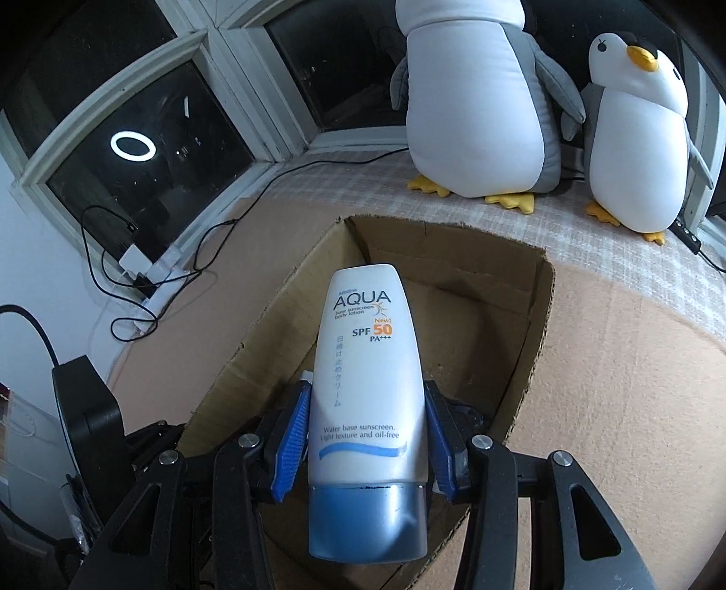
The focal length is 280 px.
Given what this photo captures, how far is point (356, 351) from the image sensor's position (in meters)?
0.103

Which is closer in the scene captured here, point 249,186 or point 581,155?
point 581,155

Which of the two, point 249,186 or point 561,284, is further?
point 249,186

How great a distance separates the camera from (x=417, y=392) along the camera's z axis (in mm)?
95

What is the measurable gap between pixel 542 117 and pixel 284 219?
1.165ft

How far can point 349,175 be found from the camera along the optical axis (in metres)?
0.396

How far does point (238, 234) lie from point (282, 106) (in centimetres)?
28.6

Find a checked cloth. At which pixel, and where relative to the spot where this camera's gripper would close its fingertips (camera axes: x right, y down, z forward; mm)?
[566, 226], offset (204, -126, 91)

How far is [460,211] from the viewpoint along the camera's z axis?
10.85 inches

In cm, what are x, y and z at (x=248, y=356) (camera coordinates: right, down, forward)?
(-8.4, 3.0, 19.0)

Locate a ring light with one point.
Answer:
[133, 146]

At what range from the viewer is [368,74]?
33.3cm

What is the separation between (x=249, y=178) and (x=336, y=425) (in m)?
0.588

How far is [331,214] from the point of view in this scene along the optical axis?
343 millimetres

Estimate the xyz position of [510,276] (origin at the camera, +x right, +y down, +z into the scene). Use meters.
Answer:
(0.098, -0.026, 0.170)

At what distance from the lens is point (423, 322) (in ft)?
0.693

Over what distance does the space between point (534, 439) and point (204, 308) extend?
390mm

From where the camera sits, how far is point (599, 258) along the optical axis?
19.0cm

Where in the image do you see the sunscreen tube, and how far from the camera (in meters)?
(367, 381), 0.094 meters

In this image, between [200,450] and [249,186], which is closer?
[200,450]
